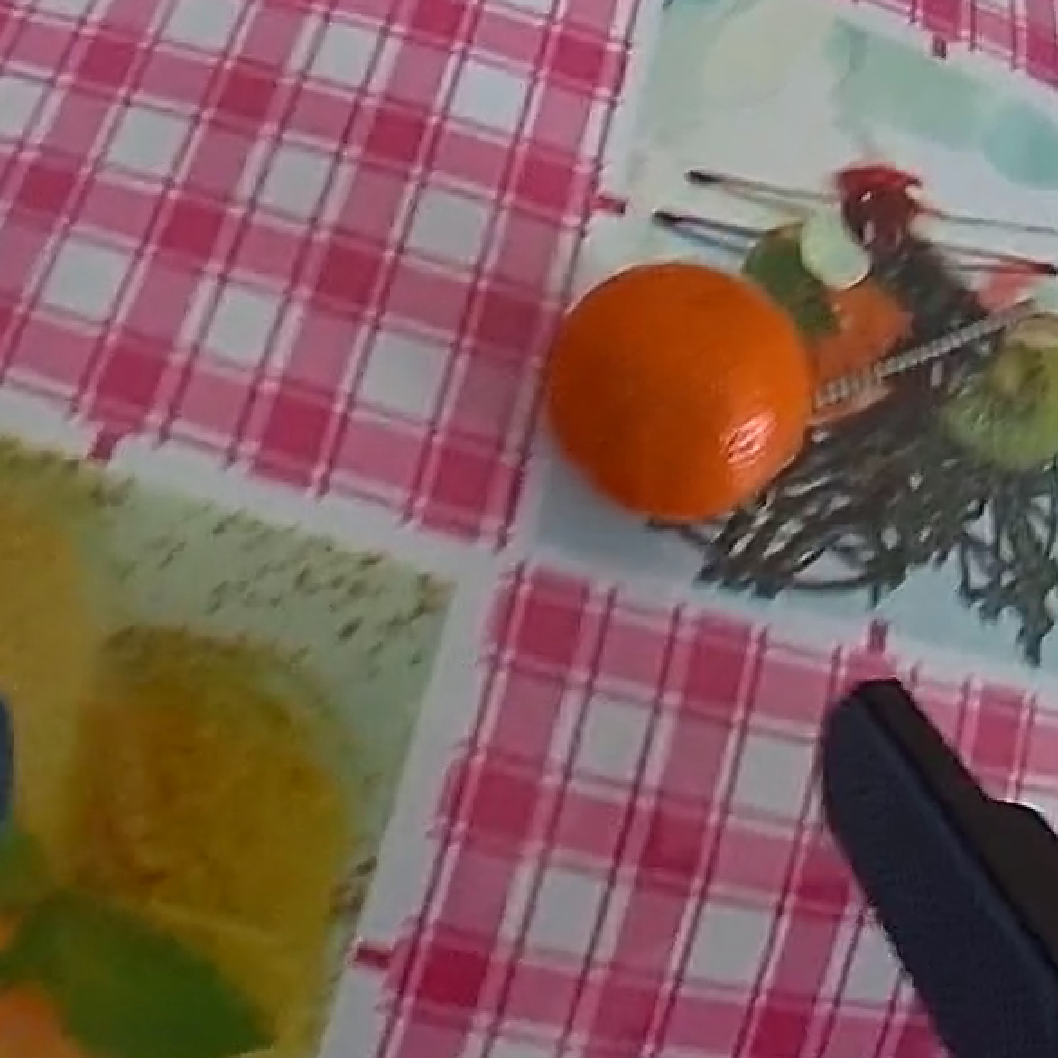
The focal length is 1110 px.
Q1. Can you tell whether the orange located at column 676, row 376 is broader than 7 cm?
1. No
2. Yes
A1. 1.

